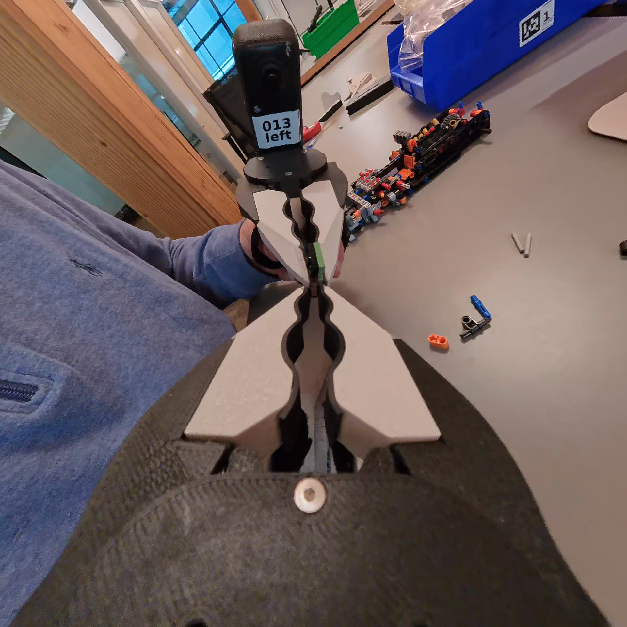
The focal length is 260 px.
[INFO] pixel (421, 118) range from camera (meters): 0.46
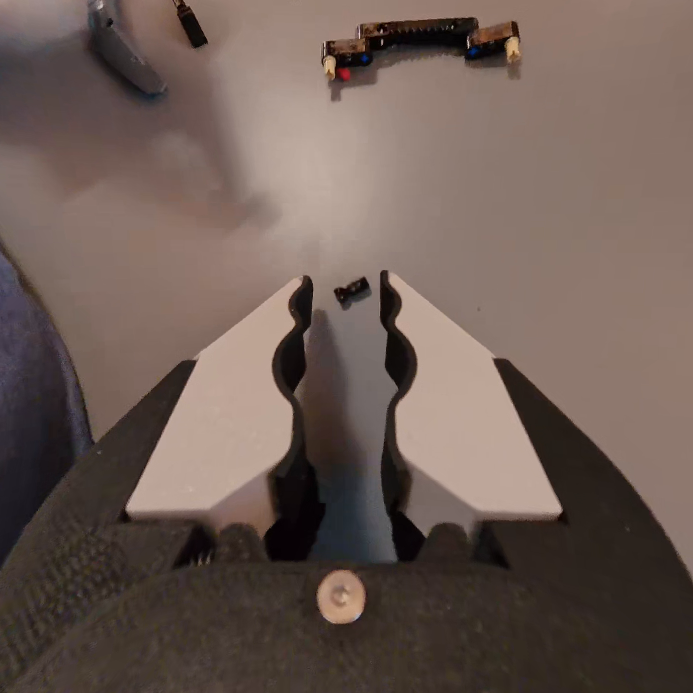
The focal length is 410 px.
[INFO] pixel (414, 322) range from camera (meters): 0.11
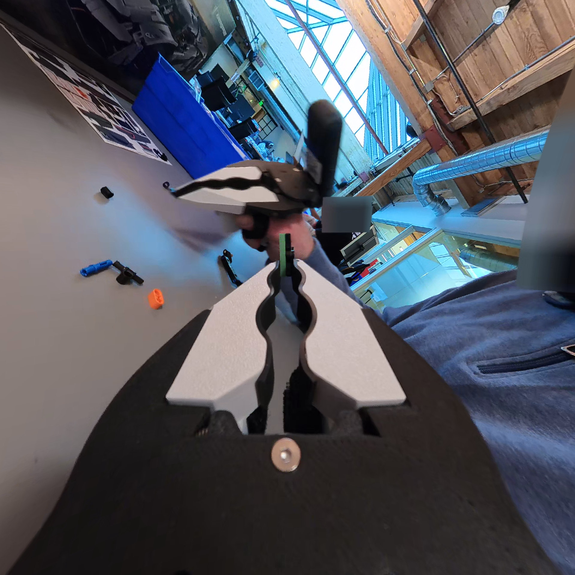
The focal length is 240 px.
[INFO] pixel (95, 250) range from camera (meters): 0.18
